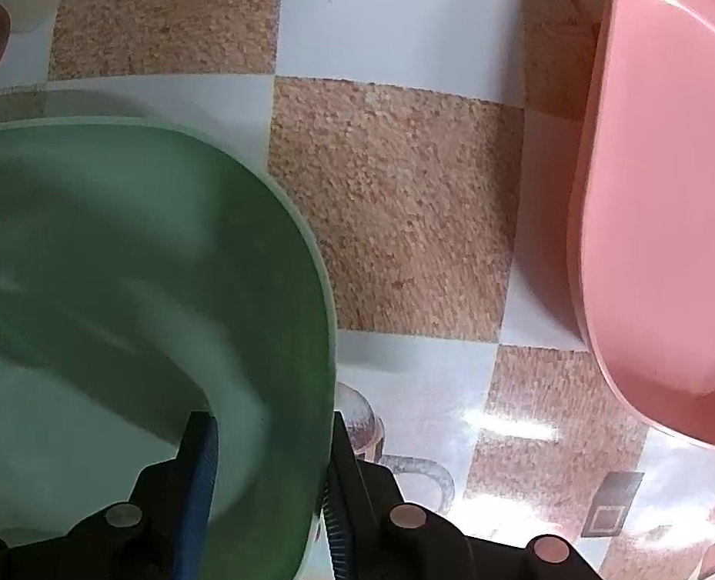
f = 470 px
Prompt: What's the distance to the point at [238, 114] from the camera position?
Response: Around 4.8 in.

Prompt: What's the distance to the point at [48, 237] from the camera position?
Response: Around 4.1 in.

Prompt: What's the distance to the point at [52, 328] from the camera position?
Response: Around 4.5 in.

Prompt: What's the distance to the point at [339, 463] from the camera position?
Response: Around 3.5 in.

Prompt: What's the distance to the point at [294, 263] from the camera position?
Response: Around 4.0 in.

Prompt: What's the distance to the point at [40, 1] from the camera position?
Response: Around 4.3 in.

